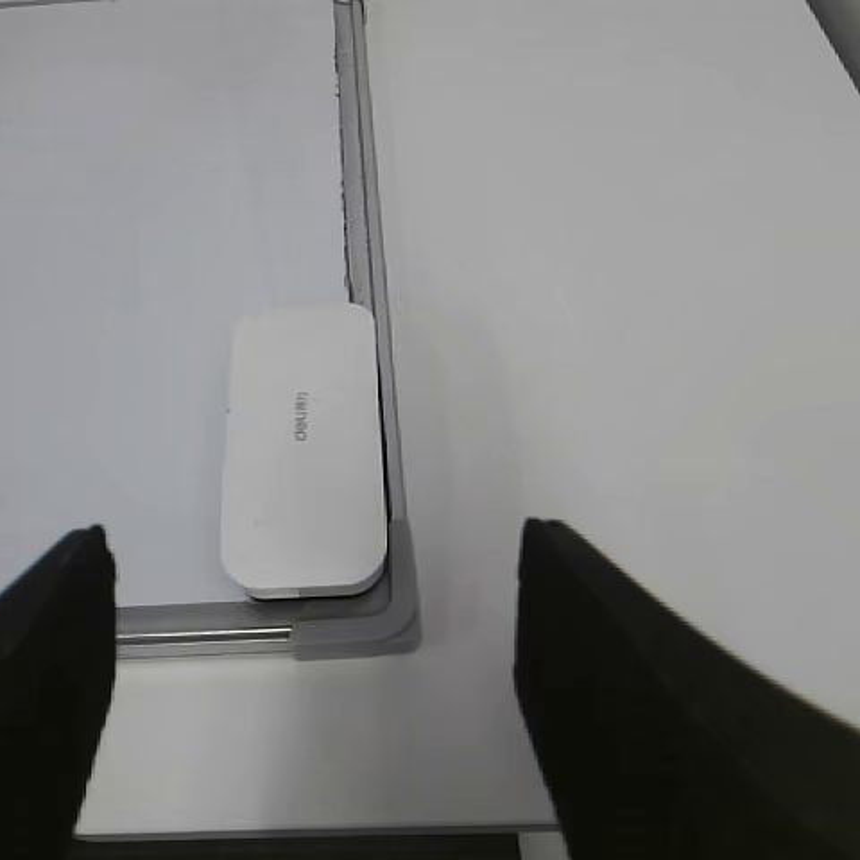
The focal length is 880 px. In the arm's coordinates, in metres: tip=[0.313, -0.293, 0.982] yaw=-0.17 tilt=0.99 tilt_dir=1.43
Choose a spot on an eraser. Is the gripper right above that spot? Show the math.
Eraser: pixel (301, 454)
Spot straight below the gripper: (330, 807)
Gap right in the picture ≈ -0.008 m
Gap up in the picture ≈ 0.124 m
Picture right, in the arm's axes = (cos(yaw), sin(yaw)) = (cos(-0.17), sin(-0.17)) = (0.986, -0.169)
Picture up, in the arm's axes = (-sin(yaw), cos(yaw)) = (0.169, 0.986)
Move = gap right × picture right + gap up × picture up = -0.008 × (0.986, -0.169) + 0.124 × (0.169, 0.986) = (0.013, 0.124) m
Goal = tip + move = (0.313, -0.293) + (0.013, 0.124) = (0.326, -0.169) m
Length of the move = √(0.013² + 0.124²) = 0.125 m
Lined up (within 0.02 m)? 0.125 ≥ 0.02, so no
